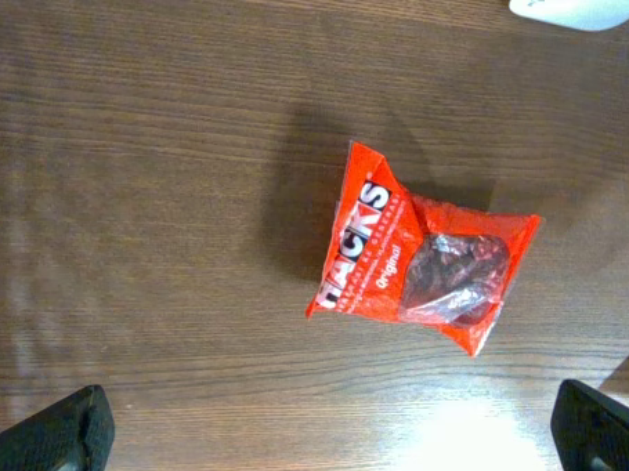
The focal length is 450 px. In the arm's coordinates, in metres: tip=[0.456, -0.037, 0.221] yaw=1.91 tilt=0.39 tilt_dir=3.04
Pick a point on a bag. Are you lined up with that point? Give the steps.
Bag: pixel (425, 254)
Going straight down, the gripper lands at: (278, 264)
Error right in the picture ~ 0.097 m
Error up in the picture ~ 0.009 m
Picture right, in the arm's axes = (cos(yaw), sin(yaw)) = (cos(1.91), sin(1.91)) = (-0.333, 0.943)
Picture up, in the arm's axes = (-sin(yaw), cos(yaw)) = (-0.943, -0.333)
Move = error right * picture right + error up * picture up = 0.097 * (-0.333, 0.943) + 0.009 * (-0.943, -0.333) = (-0.041, 0.088) m
Goal = tip + move = (0.456, -0.037) + (-0.041, 0.088) = (0.415, 0.051) m
Length of the move = sqrt((-0.041)**2 + 0.088**2) = 0.097 m
Lined up (within 0.02 m)? 0.097 >= 0.02, so no
